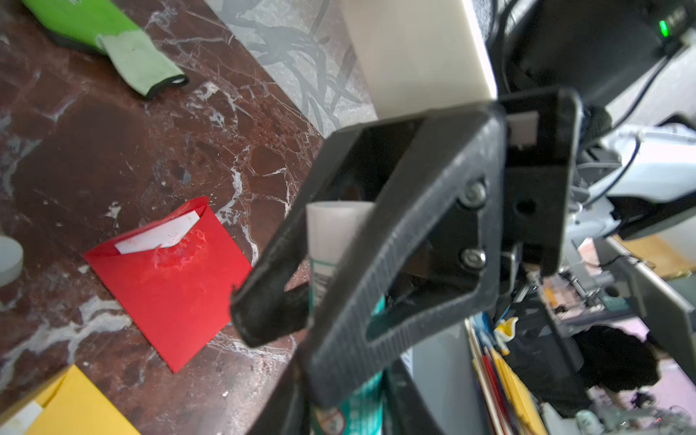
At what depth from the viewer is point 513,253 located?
0.297 ft

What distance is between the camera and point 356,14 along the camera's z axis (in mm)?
87

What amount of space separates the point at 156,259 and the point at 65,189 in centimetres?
8.3

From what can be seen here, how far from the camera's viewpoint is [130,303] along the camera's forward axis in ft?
0.626

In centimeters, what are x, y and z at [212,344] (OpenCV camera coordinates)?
(-12.2, 10.9, 22.1)

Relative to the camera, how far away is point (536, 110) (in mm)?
79

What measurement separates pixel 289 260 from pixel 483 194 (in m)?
0.060

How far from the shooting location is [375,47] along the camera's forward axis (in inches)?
3.65

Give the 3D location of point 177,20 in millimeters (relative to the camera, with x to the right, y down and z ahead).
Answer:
(-264, -286, 380)

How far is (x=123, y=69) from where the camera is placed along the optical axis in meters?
0.262

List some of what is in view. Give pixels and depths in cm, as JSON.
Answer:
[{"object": "green label", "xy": [368, 405], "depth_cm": 7.1}, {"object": "red envelope", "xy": [169, 286], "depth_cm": 21.4}]

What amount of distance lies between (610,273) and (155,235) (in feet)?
3.079

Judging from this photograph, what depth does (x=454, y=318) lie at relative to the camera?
0.078m

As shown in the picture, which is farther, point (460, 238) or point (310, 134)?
point (310, 134)

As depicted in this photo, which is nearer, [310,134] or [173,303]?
[173,303]

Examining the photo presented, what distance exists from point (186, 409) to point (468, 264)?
0.234 metres

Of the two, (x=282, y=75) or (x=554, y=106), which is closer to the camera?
(x=554, y=106)

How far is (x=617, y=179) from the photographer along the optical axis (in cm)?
20.3
